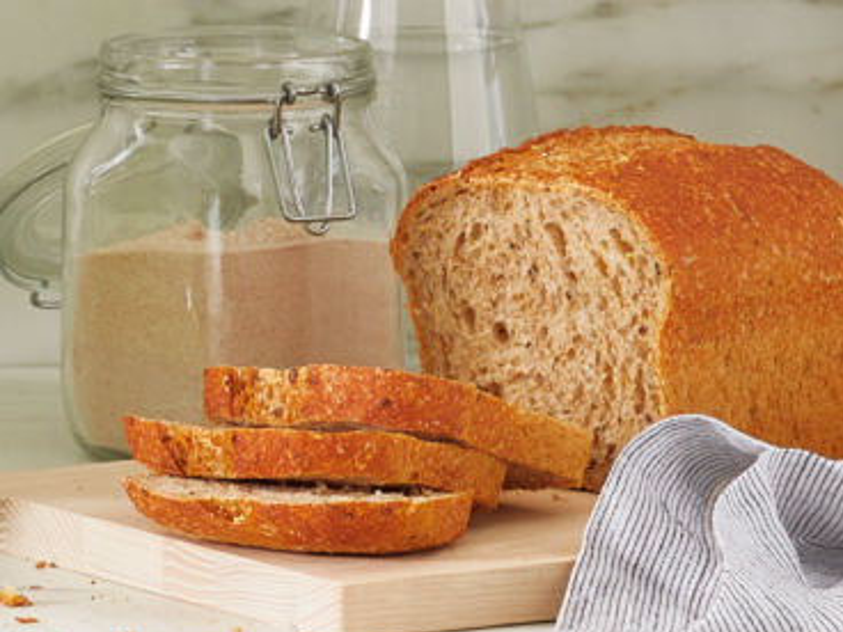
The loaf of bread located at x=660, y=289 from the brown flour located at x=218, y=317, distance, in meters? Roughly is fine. approximately 0.17 meters
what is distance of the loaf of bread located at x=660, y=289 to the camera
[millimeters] approximately 872 millimeters
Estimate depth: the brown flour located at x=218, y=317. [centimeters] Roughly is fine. approximately 91 centimeters
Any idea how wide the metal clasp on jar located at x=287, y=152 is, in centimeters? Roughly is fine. approximately 3 centimeters
